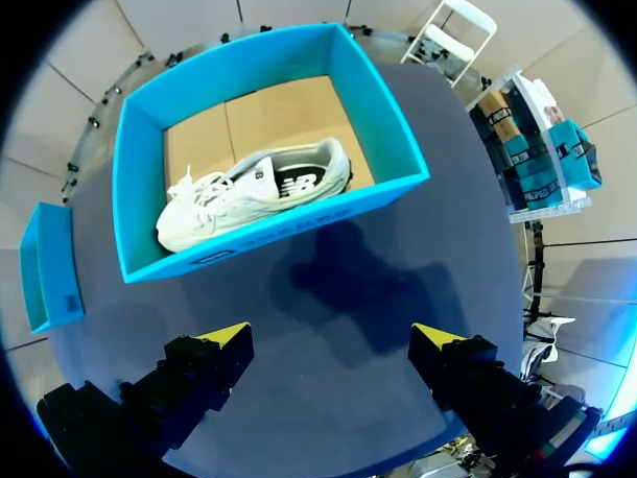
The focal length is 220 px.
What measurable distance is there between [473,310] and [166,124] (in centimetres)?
72.1

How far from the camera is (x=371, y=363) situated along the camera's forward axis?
328 mm

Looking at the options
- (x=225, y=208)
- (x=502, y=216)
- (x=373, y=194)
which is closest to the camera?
(x=373, y=194)

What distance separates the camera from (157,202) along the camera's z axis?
29.3 cm

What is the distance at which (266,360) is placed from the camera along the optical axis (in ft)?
1.046

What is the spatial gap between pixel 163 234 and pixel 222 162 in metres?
0.156

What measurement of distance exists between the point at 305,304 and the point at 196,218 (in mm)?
202

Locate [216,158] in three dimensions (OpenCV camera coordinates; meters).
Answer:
(-0.177, -0.140, 0.334)

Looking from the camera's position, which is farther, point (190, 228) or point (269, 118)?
point (269, 118)

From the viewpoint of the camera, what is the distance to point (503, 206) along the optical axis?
370 millimetres

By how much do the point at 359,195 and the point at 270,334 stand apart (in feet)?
0.837

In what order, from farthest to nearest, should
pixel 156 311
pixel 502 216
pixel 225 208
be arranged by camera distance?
pixel 502 216 > pixel 156 311 > pixel 225 208

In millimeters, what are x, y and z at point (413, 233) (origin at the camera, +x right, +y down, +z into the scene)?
(159, -11, 348)

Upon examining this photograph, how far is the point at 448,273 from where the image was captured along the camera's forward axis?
0.348 m

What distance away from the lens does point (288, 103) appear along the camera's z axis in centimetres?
34.7

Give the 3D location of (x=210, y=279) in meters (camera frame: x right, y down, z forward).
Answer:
(-0.176, 0.063, 0.323)

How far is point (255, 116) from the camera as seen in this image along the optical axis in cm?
34.3

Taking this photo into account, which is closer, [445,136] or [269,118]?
[269,118]

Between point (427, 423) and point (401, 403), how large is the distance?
4.87 inches

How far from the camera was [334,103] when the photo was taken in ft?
1.158

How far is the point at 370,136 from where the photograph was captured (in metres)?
0.300

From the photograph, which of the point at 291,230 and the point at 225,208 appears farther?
the point at 291,230

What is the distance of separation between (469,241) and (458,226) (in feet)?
0.128
